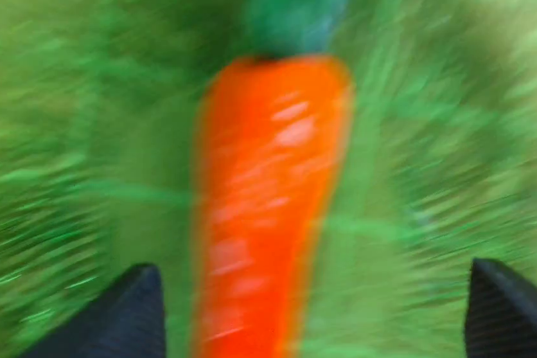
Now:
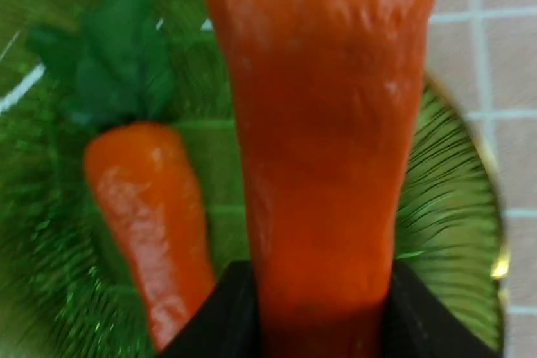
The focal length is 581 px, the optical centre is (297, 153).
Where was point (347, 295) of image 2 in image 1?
moved
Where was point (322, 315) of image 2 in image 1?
moved
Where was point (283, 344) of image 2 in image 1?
moved
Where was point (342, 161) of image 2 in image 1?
moved
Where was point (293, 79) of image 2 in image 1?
moved
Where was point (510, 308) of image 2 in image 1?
out of view
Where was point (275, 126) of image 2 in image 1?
moved
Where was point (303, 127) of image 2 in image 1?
moved
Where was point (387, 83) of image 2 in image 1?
moved
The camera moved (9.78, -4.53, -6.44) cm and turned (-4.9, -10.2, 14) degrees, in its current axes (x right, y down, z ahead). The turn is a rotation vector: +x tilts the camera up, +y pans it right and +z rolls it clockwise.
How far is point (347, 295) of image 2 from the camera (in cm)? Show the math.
Match in image 1: it moved, so can't triangulate
Estimated depth ≈ 9.2 cm
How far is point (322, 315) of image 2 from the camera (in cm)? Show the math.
Match in image 1: it moved, so can't triangulate
Estimated depth ≈ 9.2 cm
